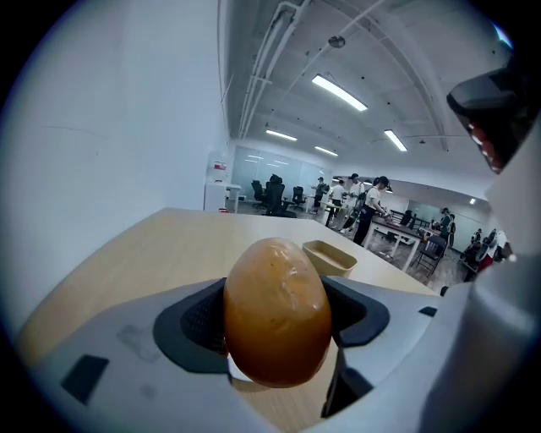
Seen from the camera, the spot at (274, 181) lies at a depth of 223 centimetres.
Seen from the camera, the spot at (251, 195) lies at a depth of 469 centimetres.
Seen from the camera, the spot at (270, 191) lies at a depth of 220 centimetres.
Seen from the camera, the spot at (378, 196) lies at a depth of 174 centimetres.
